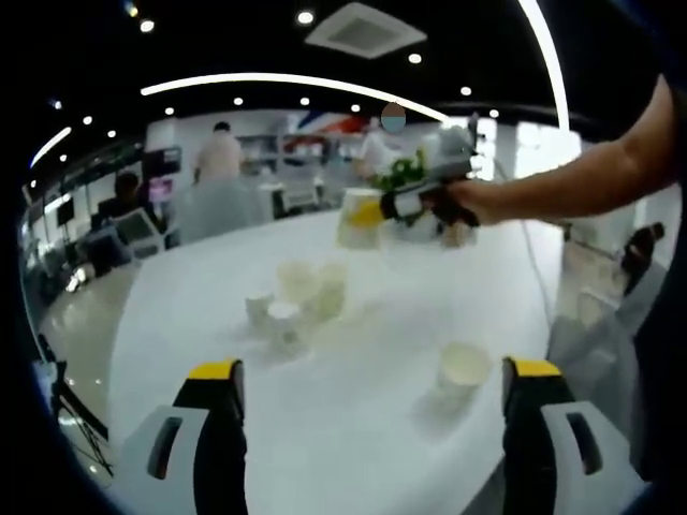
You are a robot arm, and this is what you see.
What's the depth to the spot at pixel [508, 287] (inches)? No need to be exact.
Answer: Roughly 22 inches.
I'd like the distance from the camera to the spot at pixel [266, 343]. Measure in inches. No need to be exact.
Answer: I'd estimate 14 inches.
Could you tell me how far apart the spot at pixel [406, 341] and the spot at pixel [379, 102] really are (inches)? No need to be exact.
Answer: It comes to 271 inches.
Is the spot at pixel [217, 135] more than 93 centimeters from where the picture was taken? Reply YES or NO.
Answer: YES
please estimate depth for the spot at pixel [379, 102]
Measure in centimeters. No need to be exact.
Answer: Maybe 535 centimeters.
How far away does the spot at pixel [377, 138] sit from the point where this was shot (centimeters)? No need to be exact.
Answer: Around 149 centimeters.
